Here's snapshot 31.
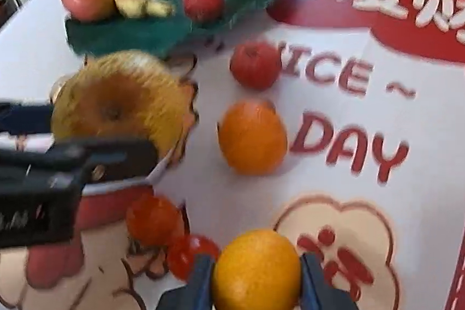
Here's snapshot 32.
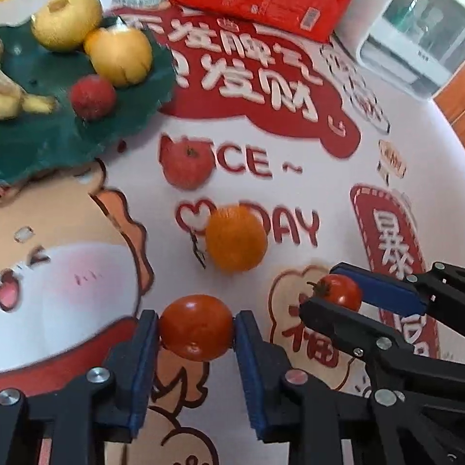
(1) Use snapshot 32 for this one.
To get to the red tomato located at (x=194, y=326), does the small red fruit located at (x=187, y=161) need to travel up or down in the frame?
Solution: down
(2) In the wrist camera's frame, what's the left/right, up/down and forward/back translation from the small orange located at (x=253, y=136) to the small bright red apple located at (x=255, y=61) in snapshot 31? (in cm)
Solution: right 0.1 cm, up 5.2 cm, forward 3.2 cm
